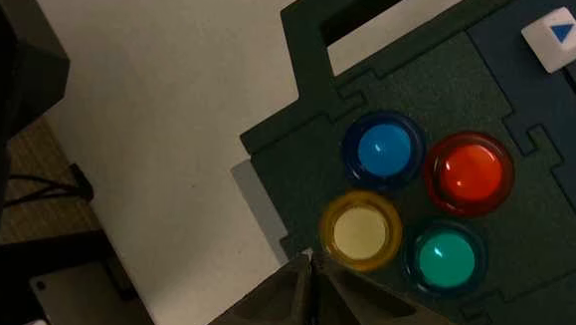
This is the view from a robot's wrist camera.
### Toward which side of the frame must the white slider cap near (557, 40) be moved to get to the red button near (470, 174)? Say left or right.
Left

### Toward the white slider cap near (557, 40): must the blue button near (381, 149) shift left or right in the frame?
Right

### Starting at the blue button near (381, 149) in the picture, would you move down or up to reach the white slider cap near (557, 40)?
Up

